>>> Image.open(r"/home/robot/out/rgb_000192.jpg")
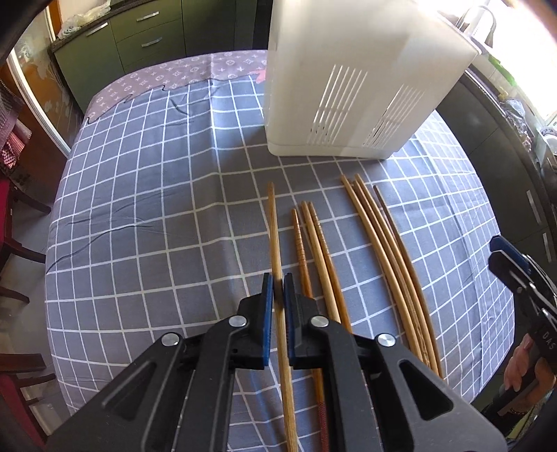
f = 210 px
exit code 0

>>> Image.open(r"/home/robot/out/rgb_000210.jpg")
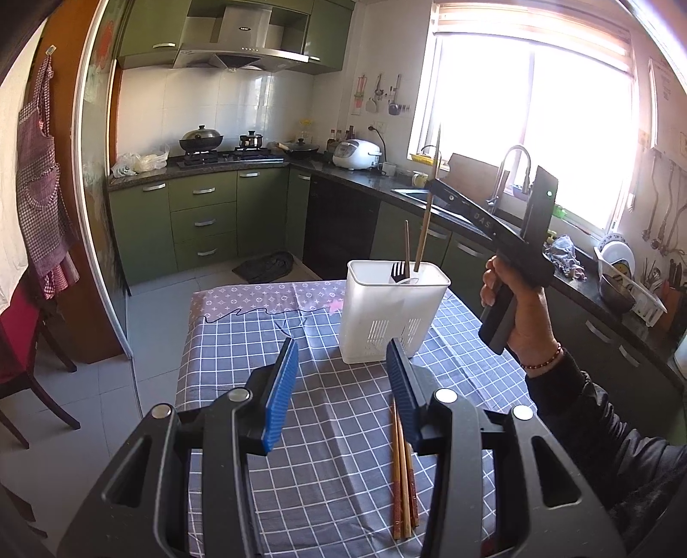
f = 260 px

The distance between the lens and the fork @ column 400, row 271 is three hundred ninety-three millimetres.
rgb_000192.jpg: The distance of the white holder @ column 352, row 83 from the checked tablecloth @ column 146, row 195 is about one hundred seventy-four millimetres.
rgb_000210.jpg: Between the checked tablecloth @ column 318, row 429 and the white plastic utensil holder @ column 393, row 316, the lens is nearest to the checked tablecloth.
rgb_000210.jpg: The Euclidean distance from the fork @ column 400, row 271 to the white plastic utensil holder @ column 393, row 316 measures seventy-three millimetres.
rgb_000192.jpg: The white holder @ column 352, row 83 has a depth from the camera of one hundred six millimetres.
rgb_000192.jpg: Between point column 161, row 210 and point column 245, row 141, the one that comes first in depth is point column 161, row 210.
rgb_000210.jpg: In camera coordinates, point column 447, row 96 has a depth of one thousand three hundred forty millimetres.
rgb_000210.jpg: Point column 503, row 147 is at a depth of one thousand one hundred eighty-nine millimetres.
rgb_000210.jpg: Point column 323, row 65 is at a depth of one thousand five hundred seventy-six millimetres.
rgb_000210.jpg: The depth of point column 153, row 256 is one thousand four hundred sixteen millimetres.
